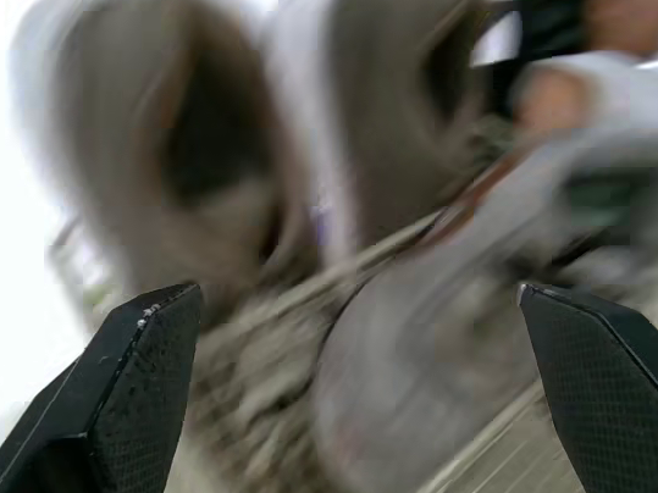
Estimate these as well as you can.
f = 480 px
For this image, determine the depth of the spot at pixel column 592, row 416.
Roughly 3.0 inches.

How do the spot at pixel column 452, row 25 and the spot at pixel column 232, row 228 compare, which is closer to the camera?
The spot at pixel column 232, row 228.

The spot at pixel column 104, row 466 vs the spot at pixel column 636, row 20, which is nearer the lens?
The spot at pixel column 104, row 466.

In this picture, how far from the camera is the spot at pixel column 92, row 393?
Roughly 2.4 inches.

How far does the camera sit from the spot at pixel column 620, row 410?
Roughly 2.7 inches.

